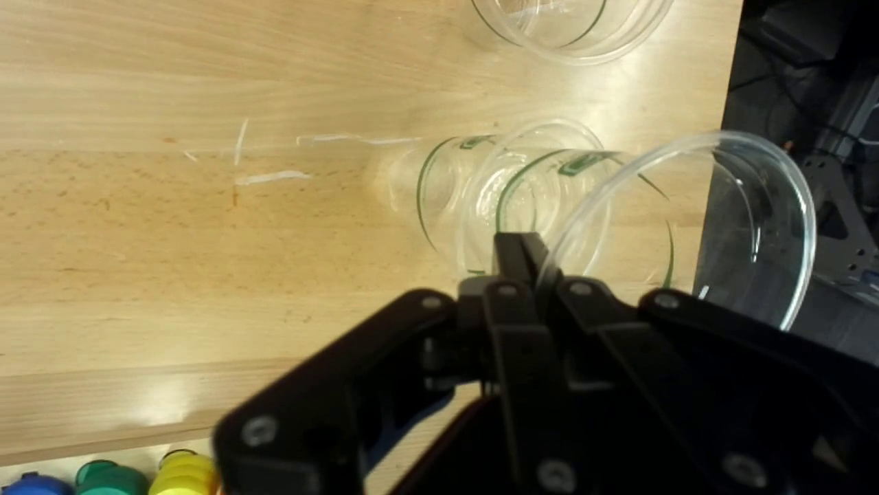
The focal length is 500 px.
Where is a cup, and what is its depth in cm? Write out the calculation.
Position in the image: (578, 31)
Opposite edges: (465, 32), (651, 32)
Size in pixels = 651 - 465 = 186 px
Physical size ≈ 12.6 cm
Depth = focal length × physical size / size in pixels = 500 × 12.6 / 186 = 33.9 cm
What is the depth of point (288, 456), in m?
0.08
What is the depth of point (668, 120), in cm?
35.2
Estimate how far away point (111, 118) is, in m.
0.28
